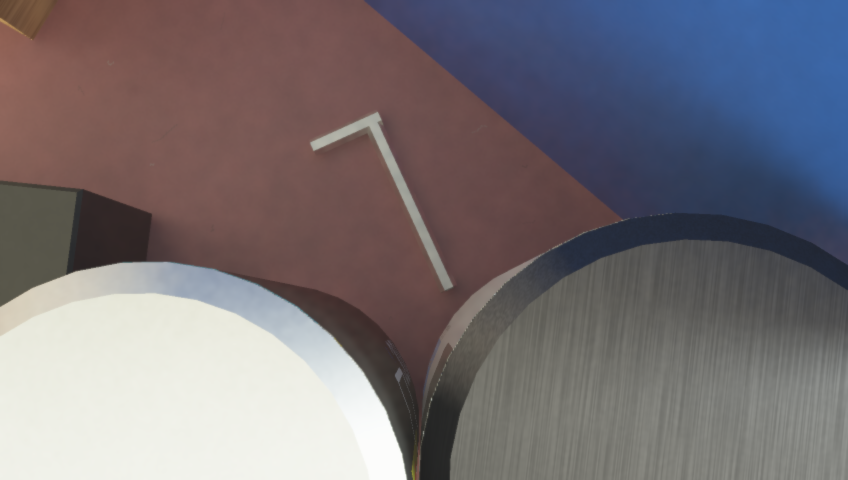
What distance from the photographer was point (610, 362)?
0.130 m

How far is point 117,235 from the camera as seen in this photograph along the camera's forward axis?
0.217 m

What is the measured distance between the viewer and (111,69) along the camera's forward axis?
0.803 ft

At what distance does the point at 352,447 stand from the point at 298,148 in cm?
13.6

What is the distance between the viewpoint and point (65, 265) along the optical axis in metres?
0.191

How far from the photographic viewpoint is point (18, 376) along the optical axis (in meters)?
0.118

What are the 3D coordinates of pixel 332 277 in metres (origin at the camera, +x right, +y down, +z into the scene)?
(-0.022, 0.009, 0.241)

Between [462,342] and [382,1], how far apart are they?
122 mm

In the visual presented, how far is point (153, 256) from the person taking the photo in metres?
0.241

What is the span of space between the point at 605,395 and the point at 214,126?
0.478 ft

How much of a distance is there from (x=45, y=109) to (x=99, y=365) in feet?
0.478

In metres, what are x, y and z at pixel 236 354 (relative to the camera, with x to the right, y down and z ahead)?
(-0.023, 0.014, 0.118)

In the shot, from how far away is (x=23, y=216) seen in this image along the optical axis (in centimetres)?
19.2

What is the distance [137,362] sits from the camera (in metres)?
0.118

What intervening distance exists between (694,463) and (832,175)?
4.2 cm

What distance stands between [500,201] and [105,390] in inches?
5.49

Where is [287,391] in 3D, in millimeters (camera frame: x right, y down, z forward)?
(-16, 18, 118)

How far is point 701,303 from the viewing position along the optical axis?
0.428ft
